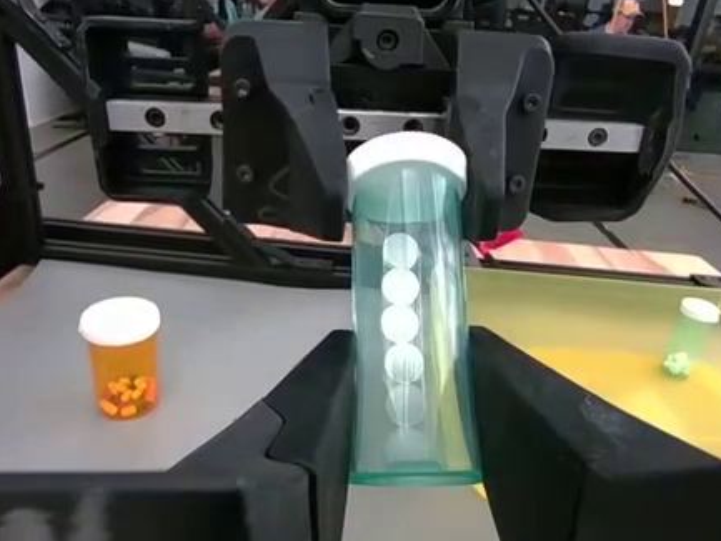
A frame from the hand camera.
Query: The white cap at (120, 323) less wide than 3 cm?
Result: No
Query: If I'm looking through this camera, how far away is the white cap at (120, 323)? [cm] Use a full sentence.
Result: Measured from the camera, the white cap at (120, 323) is 32.4 cm away.
